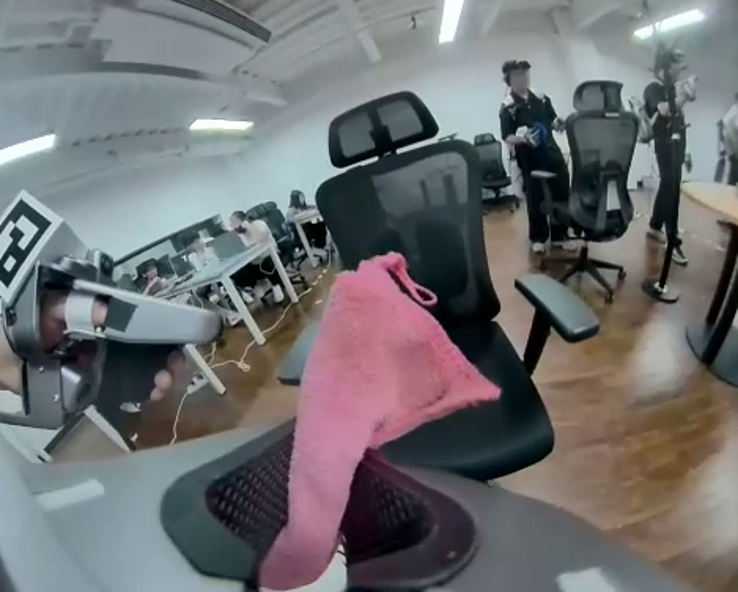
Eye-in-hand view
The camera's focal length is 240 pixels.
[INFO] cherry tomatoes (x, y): not in the image
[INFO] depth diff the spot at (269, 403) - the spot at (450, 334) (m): 0.55
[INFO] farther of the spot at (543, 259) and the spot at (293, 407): spot at (543, 259)
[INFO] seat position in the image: (513, 405)
